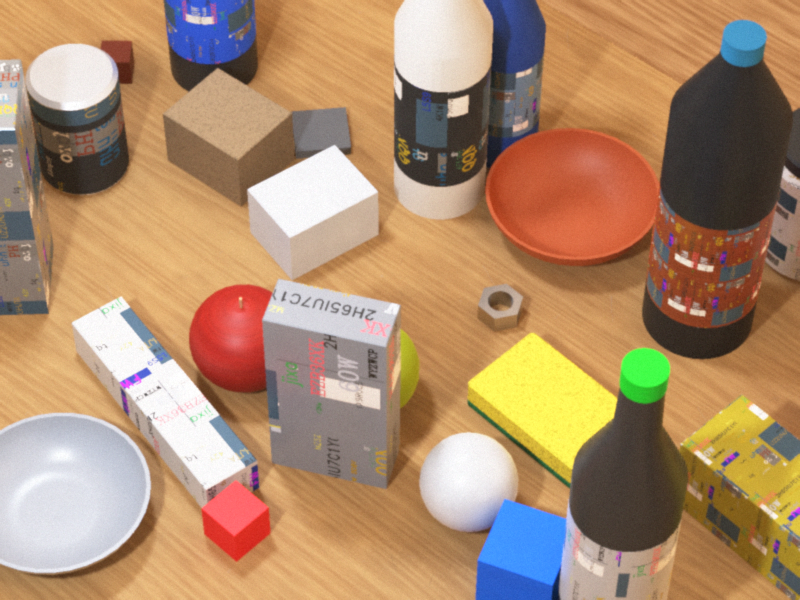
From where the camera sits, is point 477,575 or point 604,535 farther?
point 477,575

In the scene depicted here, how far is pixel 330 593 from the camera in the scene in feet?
5.44

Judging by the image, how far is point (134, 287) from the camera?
1.83 meters

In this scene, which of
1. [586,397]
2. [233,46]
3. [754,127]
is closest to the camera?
[754,127]

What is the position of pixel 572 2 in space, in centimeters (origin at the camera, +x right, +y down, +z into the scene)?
(25.2, -43.4, 333.8)

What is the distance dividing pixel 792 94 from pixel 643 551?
71.71 inches

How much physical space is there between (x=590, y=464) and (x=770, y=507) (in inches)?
7.94

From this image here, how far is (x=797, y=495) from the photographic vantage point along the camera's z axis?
5.332ft

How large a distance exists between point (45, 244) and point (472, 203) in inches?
13.77

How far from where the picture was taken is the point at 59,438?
172.0 centimetres

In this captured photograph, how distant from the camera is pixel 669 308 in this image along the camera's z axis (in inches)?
69.30

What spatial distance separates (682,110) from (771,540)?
313mm

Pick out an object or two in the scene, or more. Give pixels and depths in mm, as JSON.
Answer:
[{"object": "box", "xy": [313, 212], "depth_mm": 1814}]

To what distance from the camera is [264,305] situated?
172.9cm

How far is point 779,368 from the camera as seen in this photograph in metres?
1.79

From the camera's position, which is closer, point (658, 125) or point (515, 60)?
point (515, 60)

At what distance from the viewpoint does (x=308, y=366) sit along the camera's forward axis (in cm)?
161.9

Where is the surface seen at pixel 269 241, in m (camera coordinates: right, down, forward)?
(-0.105, -0.047, 1.842)
